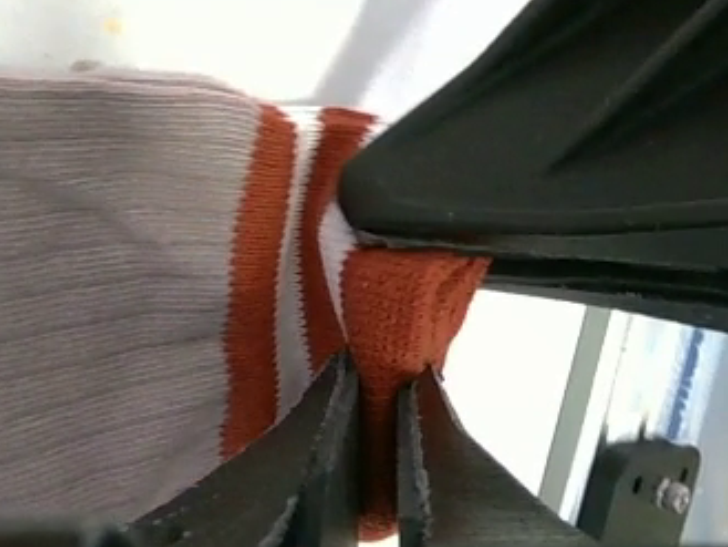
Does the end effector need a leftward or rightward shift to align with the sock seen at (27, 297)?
left
